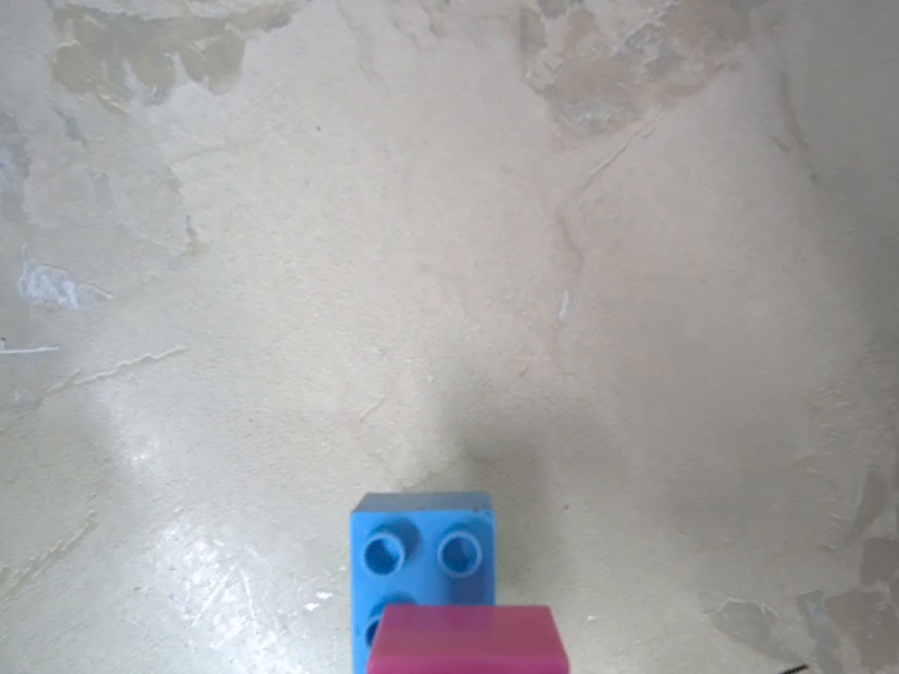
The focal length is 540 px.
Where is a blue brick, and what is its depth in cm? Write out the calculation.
Position in the image: (422, 536)
Endpoints: (352, 588), (495, 586)
Apparent size = sqrt((495 - 352)^2 + (588 - 586)^2) = 143 px
Physical size: about 3.1 cm
Depth = focal length * physical size / apparent size = 540 * 3.1 / 143 = 11.7 cm
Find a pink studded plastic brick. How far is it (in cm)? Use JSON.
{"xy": [470, 666], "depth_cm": 8.4}
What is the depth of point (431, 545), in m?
0.12
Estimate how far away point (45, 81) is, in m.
0.17
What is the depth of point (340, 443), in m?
0.17
